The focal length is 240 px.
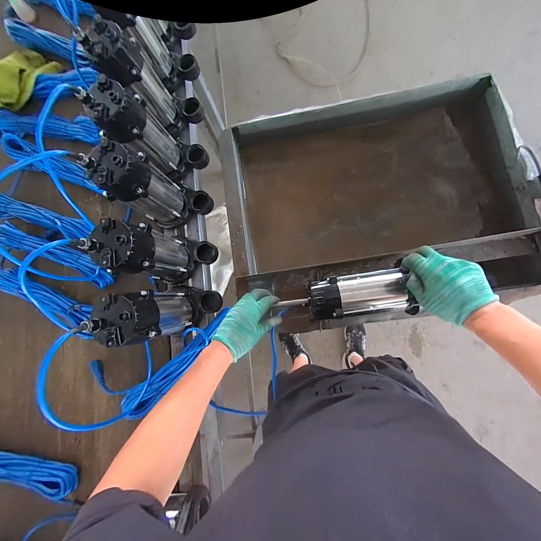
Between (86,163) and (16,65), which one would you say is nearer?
(86,163)

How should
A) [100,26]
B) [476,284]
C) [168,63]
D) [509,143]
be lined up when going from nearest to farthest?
[476,284], [100,26], [509,143], [168,63]

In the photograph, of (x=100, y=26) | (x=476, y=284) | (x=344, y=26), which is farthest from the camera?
(x=344, y=26)

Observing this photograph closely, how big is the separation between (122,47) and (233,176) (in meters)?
0.32

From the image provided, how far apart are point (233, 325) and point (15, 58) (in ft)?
3.49

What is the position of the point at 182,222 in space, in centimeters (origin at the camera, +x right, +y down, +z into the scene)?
(-23.2, -12.7, 62.2)

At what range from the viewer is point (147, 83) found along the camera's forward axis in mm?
539

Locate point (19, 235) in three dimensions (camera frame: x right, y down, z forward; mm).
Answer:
(-681, -95, 644)

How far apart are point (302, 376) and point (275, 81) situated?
175.2cm

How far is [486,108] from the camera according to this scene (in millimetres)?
645

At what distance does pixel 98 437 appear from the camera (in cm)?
60.8

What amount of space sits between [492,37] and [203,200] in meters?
2.02

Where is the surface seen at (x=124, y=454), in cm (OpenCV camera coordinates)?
(-19.2, 24.1, 31.1)

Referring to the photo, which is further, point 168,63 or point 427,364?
point 427,364

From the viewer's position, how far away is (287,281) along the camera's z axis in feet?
1.97

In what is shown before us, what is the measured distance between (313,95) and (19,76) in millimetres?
1417

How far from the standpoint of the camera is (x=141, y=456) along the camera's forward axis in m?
0.31

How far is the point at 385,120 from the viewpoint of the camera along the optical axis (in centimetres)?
69.1

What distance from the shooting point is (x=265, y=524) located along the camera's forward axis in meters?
0.20

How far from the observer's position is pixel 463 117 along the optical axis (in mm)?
687

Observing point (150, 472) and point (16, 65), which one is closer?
point (150, 472)

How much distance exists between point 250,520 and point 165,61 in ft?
3.13

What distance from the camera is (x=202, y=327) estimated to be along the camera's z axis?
1.965 feet
